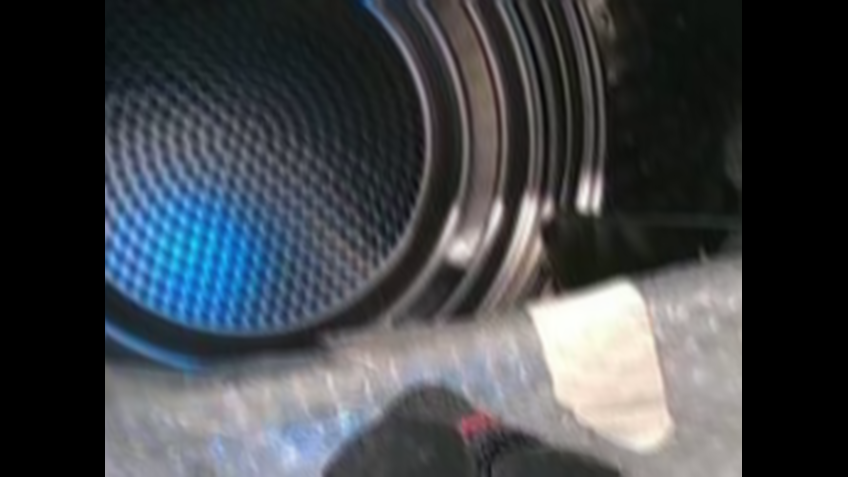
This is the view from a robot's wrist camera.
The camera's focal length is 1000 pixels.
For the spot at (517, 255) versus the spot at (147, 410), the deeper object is the spot at (517, 255).
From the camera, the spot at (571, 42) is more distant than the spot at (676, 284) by fifty-three centimetres.
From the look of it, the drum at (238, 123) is seventy-eight centimetres from the camera.
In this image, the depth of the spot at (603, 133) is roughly eighty-seven centimetres.
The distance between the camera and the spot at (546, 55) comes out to eighty-three centimetres.
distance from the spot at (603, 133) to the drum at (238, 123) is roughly thirty-one centimetres
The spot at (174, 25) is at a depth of seventy-seven centimetres.
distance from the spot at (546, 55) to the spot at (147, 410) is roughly sixty-four centimetres
